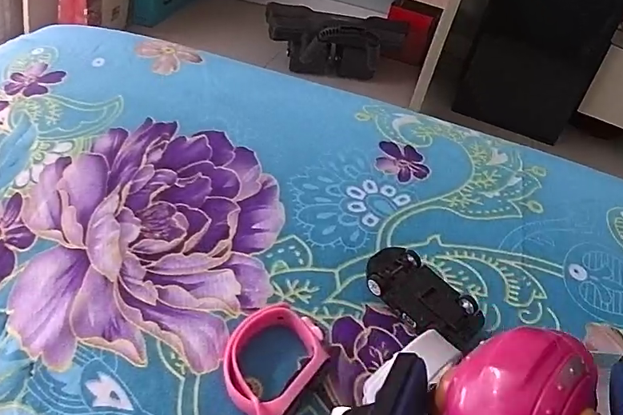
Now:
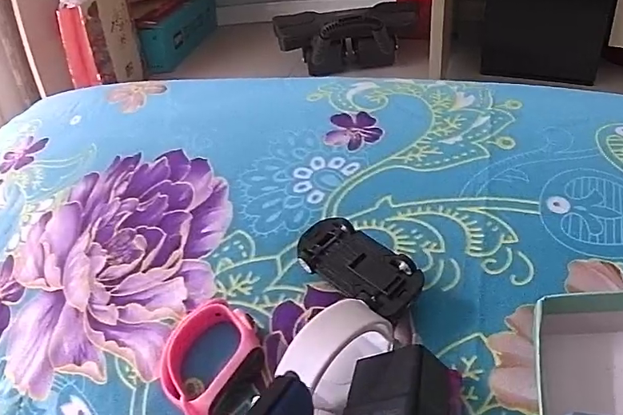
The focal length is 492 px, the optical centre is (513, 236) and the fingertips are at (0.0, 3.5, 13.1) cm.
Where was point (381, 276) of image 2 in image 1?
[449, 311]
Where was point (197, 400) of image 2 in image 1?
[271, 401]
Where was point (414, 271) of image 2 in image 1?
[476, 312]
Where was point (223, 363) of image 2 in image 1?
[291, 368]
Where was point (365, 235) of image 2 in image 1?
[430, 270]
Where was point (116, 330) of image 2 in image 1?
[156, 311]
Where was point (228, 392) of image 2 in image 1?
[299, 397]
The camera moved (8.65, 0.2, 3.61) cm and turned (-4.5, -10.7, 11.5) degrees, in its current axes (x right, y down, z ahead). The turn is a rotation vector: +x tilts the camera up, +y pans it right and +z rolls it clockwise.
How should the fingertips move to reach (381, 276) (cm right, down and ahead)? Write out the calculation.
Same point in image 1: (449, 311)
Lens distortion: small
Without the rotation = (449, 311) rotated by (4.5, 10.7, -11.5) degrees = (553, 274)
Disparity in x = 553 − 381 = 172 px
Pixels from centre = 553 − 513 = 40 px
Depth = (focal length × move right − pixels from centre × move ahead) ÷ disparity = (492 × 8.65 − 40 × 3.61) ÷ 172 = (4255.8 − 144.4) ÷ 172 = 4111.4 ÷ 172 = 23.9 cm
Right of the camera ≈ -6.6 cm
Down from the camera ≈ 2.0 cm
Offset = (right, down, depth) − fingertips = (-6.6, 2.0, 23.9) − (0.0, 3.5, 13.1) = (-6.6, -1.5, 10.8) cm
Between the fingers? no
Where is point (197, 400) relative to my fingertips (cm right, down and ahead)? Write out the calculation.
Same point in image 1: (271, 401)
Lens distortion: too large to triangulate
Estimated depth ≈ 17.8 cm
Right of the camera ≈ -14.2 cm
Down from the camera ≈ 7.3 cm
Offset = (right, down, depth) − fingertips = (-14.2, 7.3, 17.8) − (0.0, 3.5, 13.1) = (-14.2, 3.8, 4.7) cm
Between the fingers? no
